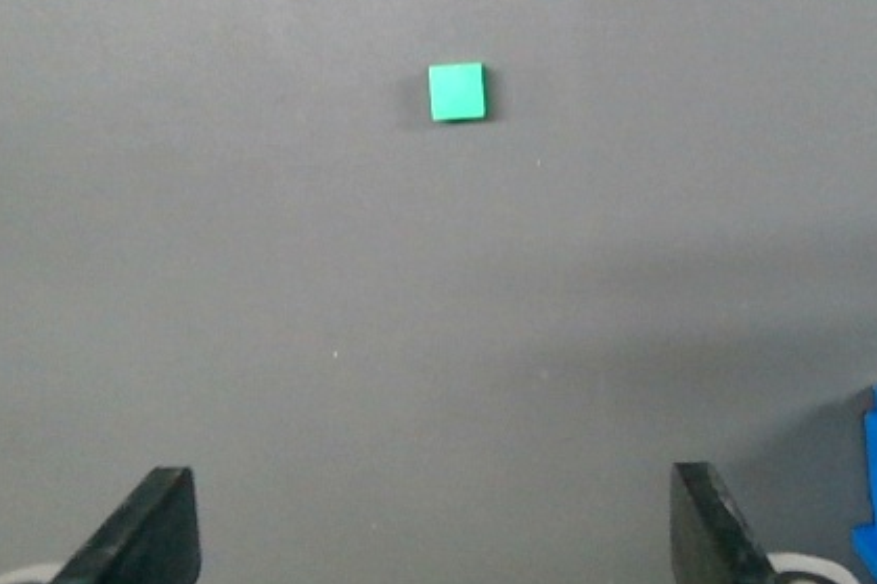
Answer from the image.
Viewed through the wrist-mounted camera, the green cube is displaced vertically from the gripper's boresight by 11.7 centimeters up.
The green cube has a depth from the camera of 56.6 centimeters.
